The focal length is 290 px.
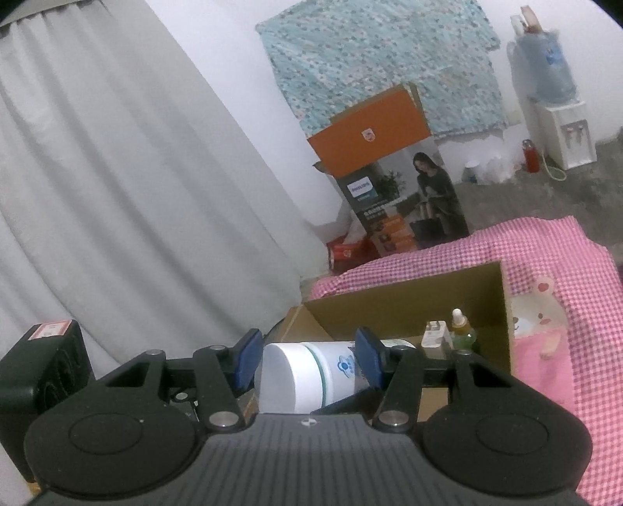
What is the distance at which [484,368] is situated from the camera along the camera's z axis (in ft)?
0.242

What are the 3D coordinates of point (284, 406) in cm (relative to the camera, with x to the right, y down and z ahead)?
(-1.2, 6.5, 12.8)

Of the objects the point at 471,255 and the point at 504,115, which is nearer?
the point at 471,255

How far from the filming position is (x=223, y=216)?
134.1 centimetres

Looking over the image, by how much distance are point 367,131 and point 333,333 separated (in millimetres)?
780

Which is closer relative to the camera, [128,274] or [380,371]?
[380,371]

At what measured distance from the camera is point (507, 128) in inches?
47.43

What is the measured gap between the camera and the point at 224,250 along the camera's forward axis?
1351mm

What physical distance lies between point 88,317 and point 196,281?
51.7 centimetres

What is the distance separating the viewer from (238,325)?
4.569 ft

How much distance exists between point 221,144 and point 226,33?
2.501 ft

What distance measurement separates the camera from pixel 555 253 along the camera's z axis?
0.330 m

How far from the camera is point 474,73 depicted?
43.38 inches

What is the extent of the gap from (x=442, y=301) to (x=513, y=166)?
1.457 meters

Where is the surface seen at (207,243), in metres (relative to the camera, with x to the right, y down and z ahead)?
(-0.467, -0.114, 1.298)

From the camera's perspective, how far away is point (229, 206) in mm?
1376

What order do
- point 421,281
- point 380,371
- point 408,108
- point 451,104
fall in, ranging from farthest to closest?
point 451,104 > point 408,108 > point 421,281 > point 380,371

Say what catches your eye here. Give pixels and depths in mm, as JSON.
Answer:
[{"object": "cardboard box", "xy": [409, 308], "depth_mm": 377}, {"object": "small white bottle", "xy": [436, 335], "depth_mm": 331}, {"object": "grey curtain", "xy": [136, 195], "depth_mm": 1073}, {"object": "dropper bottle", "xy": [461, 331], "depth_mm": 285}, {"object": "pink checked cloth", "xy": [553, 273], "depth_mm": 307}]
